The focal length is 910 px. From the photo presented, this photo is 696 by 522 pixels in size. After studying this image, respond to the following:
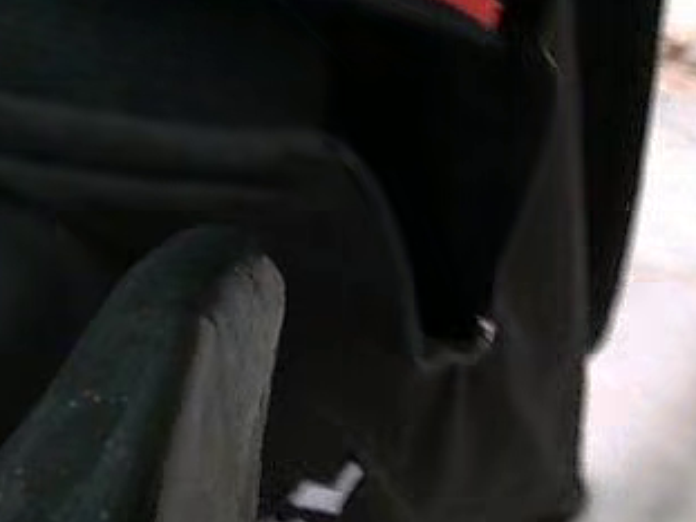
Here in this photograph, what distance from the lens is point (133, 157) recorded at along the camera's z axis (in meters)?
0.127

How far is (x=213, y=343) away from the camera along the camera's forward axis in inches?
2.90

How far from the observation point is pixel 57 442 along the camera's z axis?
65mm

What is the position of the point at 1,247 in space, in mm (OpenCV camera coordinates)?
(-45, -2, 122)

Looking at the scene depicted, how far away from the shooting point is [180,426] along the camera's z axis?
0.065m

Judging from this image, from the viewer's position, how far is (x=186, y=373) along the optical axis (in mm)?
68

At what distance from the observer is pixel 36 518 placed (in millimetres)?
63

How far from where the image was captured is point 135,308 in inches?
3.01

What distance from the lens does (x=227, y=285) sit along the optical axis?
8.2 cm

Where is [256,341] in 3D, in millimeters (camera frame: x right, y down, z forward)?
(-9, 8, 87)

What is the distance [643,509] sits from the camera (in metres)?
0.782
